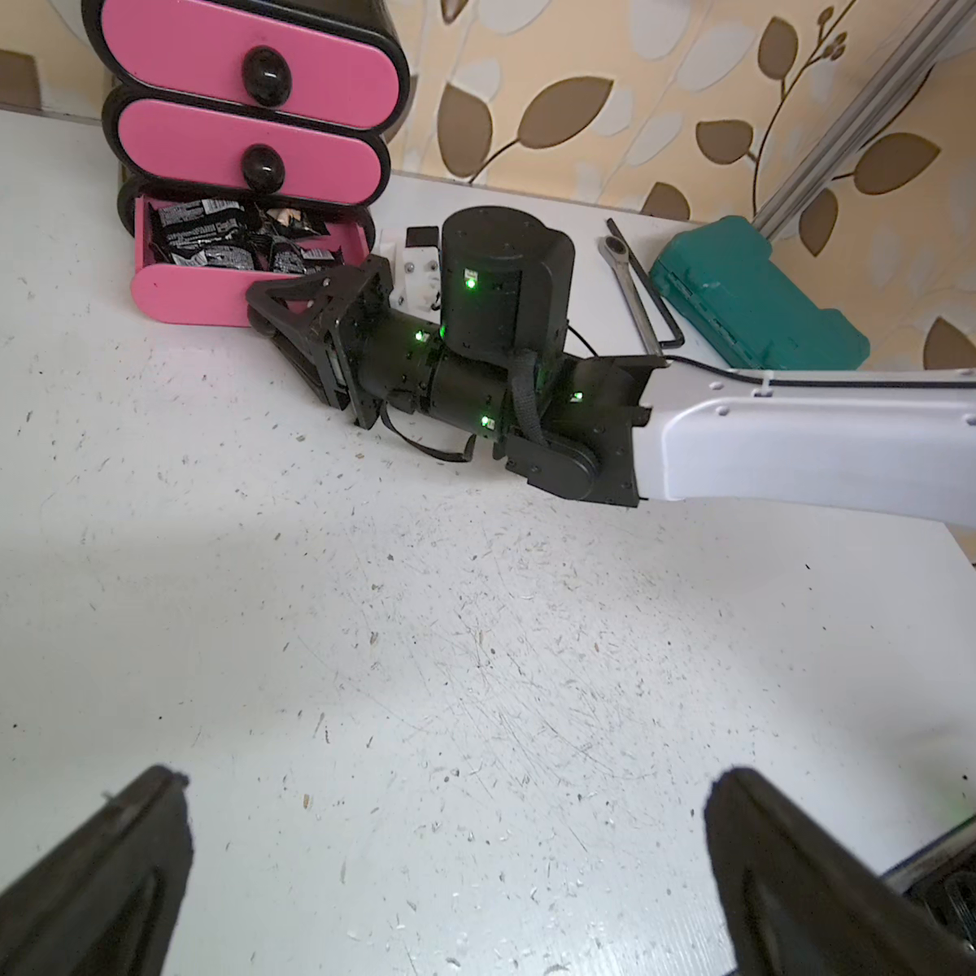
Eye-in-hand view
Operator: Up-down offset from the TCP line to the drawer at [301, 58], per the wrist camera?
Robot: up by 15.8 centimeters
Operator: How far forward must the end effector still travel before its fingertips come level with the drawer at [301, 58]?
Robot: 36.6 centimeters
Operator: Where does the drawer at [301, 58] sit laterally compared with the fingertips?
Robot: left by 9.7 centimeters
